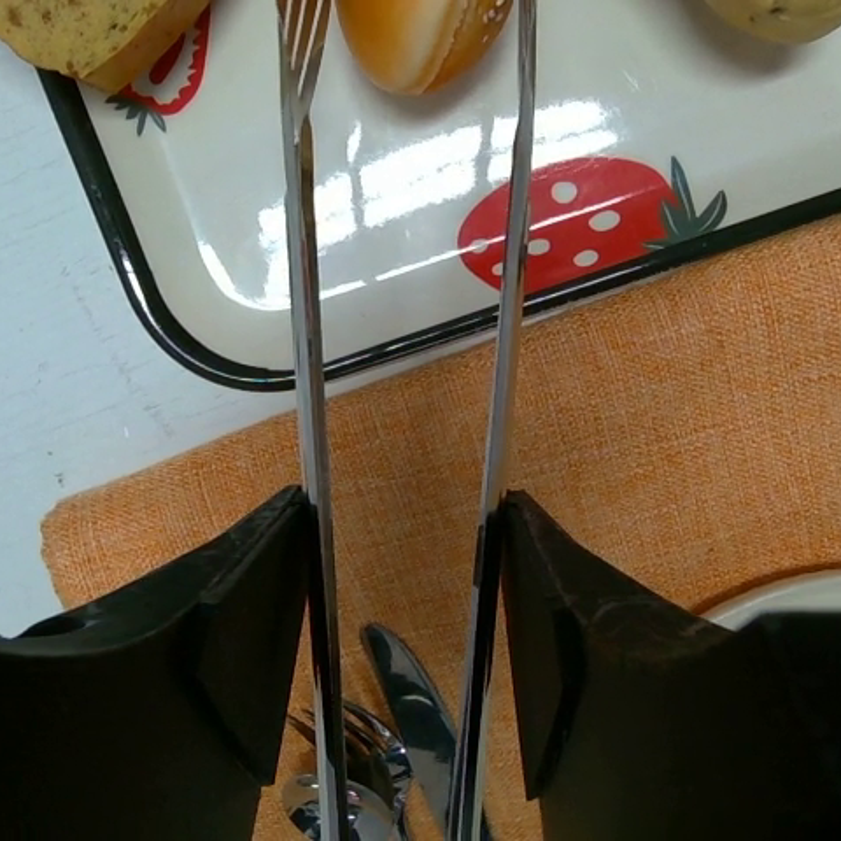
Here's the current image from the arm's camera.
Q: In this wrist-cam shot, is the white strawberry tray at (x=694, y=139) on the left or the right side of the fingers?
A: Right.
Q: How far does the camera sit from the small oval orange-brown bun at (x=410, y=44)?
A: ~0.174 m.
Q: How far away along the pointing direction is the white strawberry tray at (x=694, y=139) from the gripper fingertips?
A: ~0.118 m.
